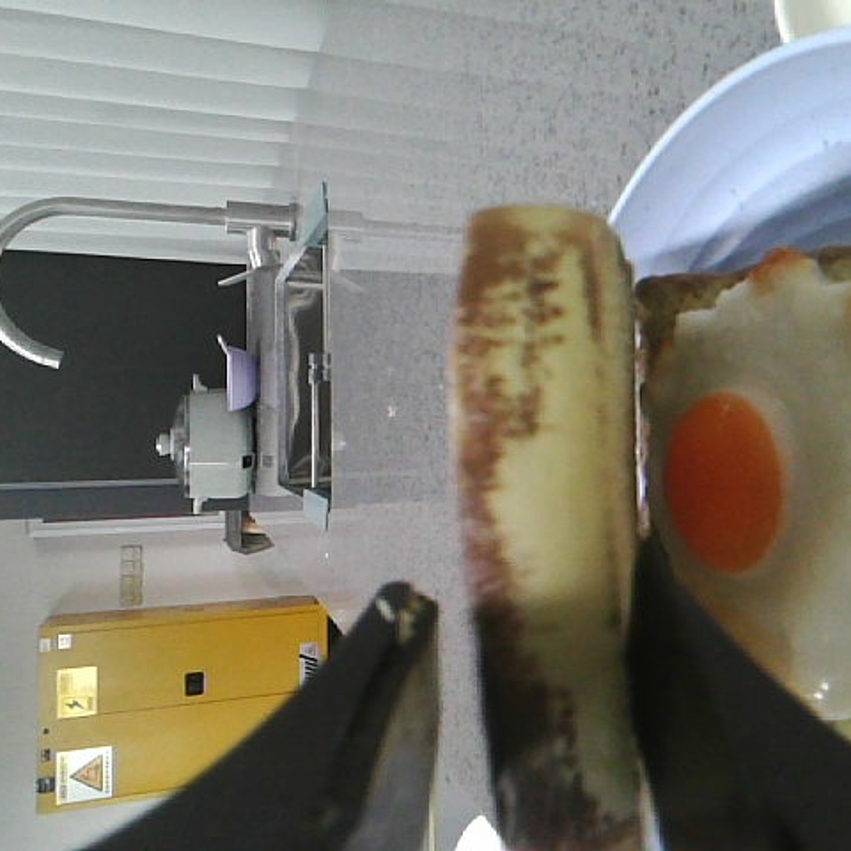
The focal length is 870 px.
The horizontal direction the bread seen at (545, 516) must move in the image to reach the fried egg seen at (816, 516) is right.
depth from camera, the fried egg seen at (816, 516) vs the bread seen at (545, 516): farther
